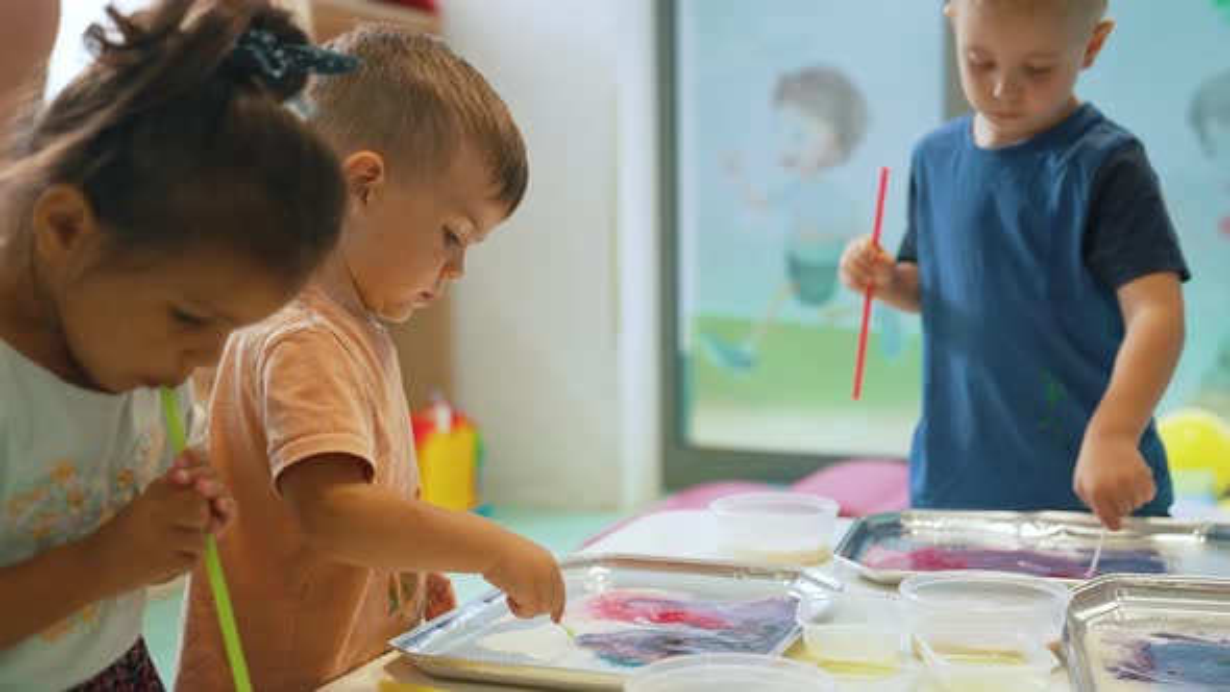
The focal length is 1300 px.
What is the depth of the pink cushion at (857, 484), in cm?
292.4
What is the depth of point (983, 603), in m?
0.867
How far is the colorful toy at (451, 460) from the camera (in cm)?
325.6
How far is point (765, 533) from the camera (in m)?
1.144
